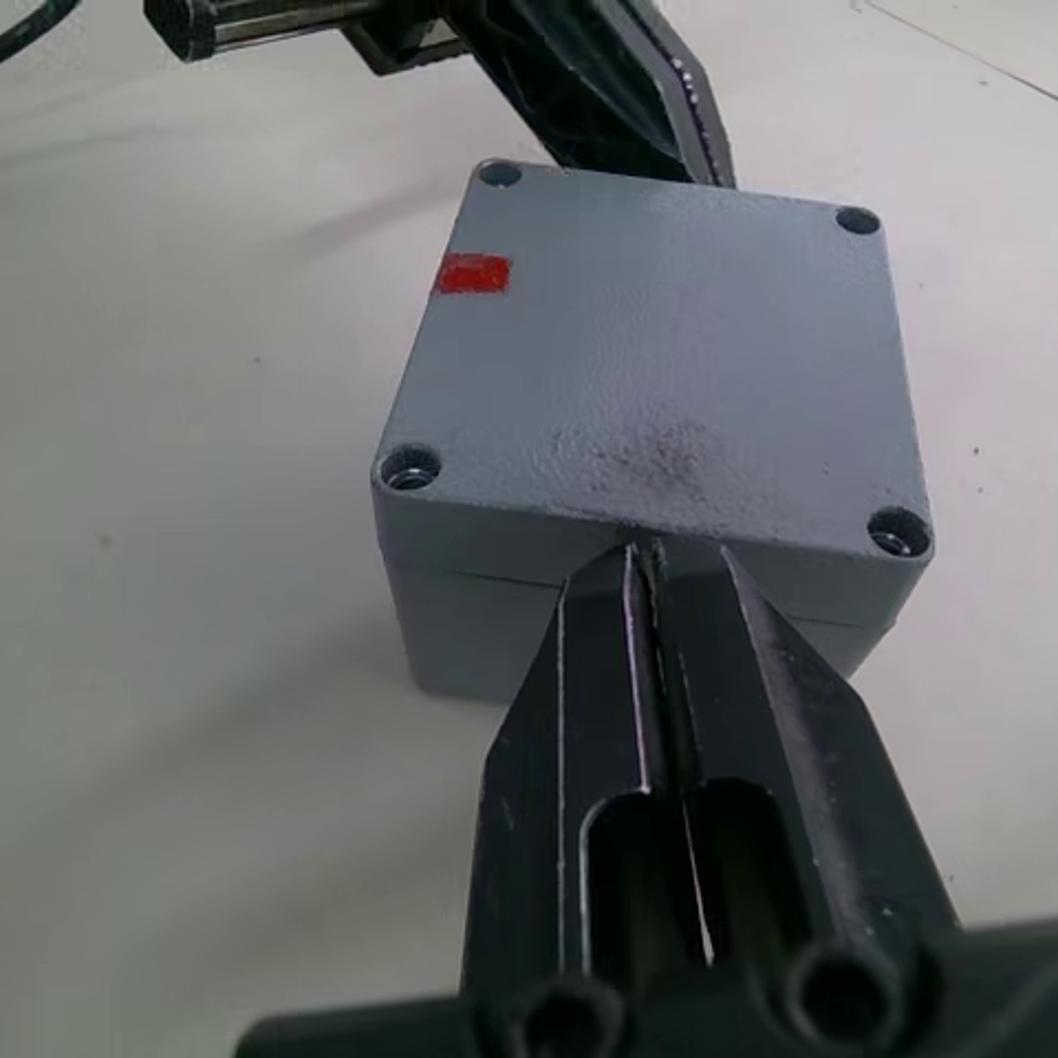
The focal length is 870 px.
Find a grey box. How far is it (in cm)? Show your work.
Position in the image: (655, 358)
Edges: (382, 440), (910, 400)
Span in the image = √((910 - 382)² + (440 - 400)²) = 530 px
Real span ≈ 6.9 cm
Distance = focal length · real span / span in the image = 870 · 6.9 / 530 = 11.3 cm
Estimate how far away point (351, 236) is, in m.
0.193
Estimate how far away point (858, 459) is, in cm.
10.9
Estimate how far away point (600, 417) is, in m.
0.110
